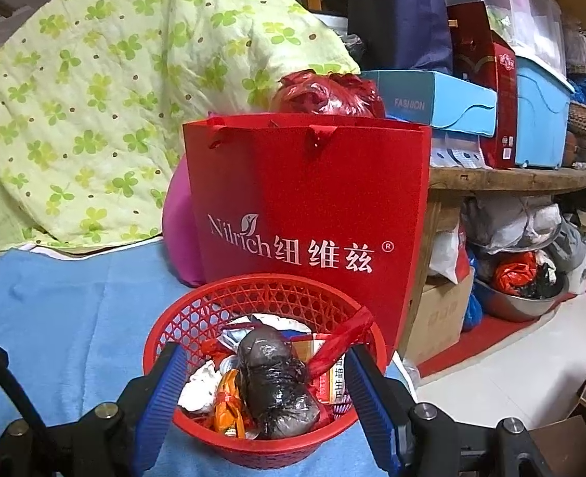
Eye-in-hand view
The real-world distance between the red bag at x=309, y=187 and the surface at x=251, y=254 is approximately 0.137 metres.
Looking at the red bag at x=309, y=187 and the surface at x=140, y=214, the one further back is the surface at x=140, y=214.
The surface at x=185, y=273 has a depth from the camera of 0.633 metres.
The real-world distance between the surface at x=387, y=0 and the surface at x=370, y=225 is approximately 0.591 metres.
